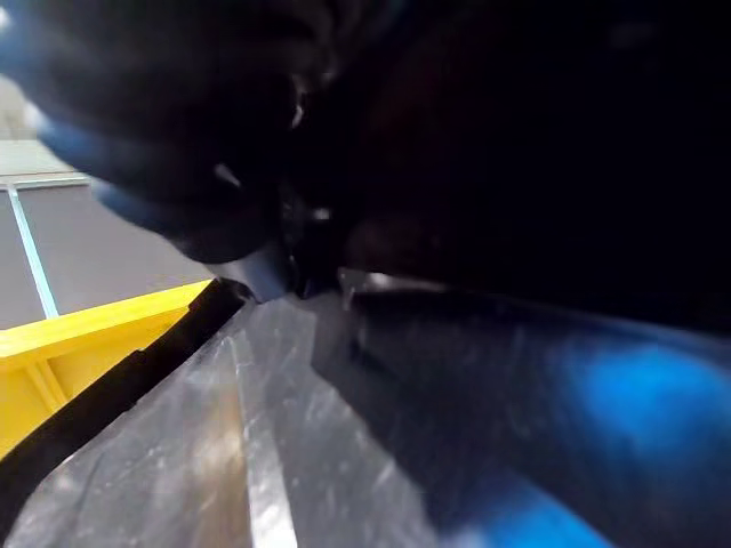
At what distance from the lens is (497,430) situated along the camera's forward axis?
0.231 ft

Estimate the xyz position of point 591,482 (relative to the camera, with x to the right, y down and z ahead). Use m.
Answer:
(0.042, 0.033, 0.062)

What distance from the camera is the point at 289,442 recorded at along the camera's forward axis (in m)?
0.087

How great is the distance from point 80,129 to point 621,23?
0.335 ft

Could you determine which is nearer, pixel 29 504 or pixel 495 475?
pixel 495 475

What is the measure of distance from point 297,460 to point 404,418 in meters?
0.027

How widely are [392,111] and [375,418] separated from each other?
70 mm

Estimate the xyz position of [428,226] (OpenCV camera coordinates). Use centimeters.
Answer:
(2.1, -1.7, 9.2)

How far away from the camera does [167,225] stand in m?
0.093

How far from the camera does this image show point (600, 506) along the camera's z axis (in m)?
0.060

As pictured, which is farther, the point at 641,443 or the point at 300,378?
the point at 300,378

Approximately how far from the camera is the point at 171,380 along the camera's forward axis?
0.128 m

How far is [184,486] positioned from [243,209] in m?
0.069

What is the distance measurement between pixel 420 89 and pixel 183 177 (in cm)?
5.2

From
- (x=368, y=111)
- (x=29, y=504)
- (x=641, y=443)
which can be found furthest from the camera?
(x=29, y=504)

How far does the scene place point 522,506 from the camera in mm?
65

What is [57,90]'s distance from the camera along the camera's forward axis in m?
0.059

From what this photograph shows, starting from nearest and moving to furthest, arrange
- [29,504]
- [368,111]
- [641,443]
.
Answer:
[641,443] → [368,111] → [29,504]

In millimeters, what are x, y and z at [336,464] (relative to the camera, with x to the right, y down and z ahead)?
(-2, 38, 79)

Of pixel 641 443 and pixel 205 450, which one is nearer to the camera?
pixel 641 443

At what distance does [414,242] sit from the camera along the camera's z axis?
0.313ft

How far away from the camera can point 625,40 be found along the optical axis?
0.066 meters

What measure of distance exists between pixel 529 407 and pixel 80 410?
151 mm
